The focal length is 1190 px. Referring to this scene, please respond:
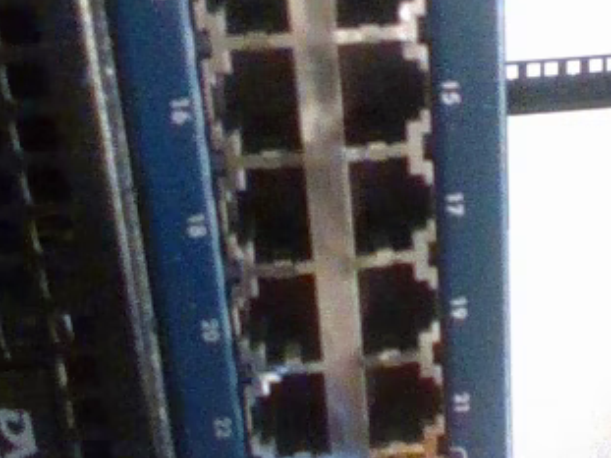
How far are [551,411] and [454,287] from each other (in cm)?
302.6

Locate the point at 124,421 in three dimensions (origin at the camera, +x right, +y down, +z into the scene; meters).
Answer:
(-0.021, 0.023, 0.143)

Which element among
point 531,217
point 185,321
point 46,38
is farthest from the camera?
point 531,217

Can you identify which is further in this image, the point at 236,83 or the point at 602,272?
the point at 602,272

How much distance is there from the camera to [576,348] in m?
2.986

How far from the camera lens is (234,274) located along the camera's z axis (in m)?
0.148

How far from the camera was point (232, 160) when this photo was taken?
14.3 centimetres

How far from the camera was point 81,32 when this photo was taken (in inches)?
5.00

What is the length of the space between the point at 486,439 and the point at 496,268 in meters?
0.025

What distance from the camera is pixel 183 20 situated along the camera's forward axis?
5.35 inches

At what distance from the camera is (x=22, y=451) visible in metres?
0.143

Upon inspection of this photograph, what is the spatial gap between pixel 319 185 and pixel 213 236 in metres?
0.014

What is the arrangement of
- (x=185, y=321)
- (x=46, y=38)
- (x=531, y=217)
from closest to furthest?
(x=46, y=38) < (x=185, y=321) < (x=531, y=217)

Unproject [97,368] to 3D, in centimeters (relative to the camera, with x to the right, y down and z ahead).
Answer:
(-2.3, 1.6, 14.0)

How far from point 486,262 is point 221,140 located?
1.41 inches

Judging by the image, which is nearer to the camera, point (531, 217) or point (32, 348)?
point (32, 348)

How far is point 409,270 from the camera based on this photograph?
0.496ft

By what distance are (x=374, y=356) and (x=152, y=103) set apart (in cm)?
4.3

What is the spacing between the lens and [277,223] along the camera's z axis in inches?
5.84

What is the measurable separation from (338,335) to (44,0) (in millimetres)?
54

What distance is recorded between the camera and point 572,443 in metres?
3.135

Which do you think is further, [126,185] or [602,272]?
[602,272]

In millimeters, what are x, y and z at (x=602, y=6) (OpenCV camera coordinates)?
(640, -482, 2562)
